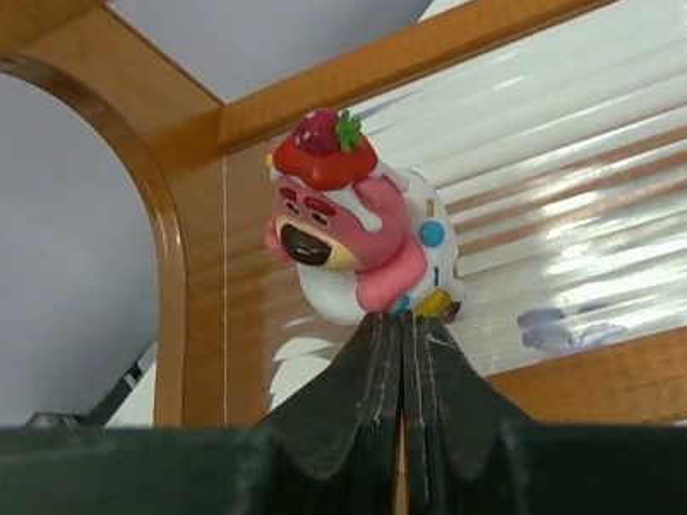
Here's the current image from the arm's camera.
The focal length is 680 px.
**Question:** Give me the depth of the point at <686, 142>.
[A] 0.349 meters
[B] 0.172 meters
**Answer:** [B] 0.172 meters

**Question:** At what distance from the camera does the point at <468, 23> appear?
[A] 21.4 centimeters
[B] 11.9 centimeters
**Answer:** [A] 21.4 centimeters

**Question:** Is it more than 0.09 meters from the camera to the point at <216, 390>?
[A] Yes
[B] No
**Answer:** [A] Yes

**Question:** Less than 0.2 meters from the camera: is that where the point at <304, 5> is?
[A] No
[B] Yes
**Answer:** [A] No

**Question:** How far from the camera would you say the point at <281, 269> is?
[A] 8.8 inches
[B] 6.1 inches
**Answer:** [A] 8.8 inches

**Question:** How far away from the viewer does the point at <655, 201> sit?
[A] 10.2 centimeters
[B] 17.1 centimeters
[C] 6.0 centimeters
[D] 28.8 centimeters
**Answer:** [B] 17.1 centimeters

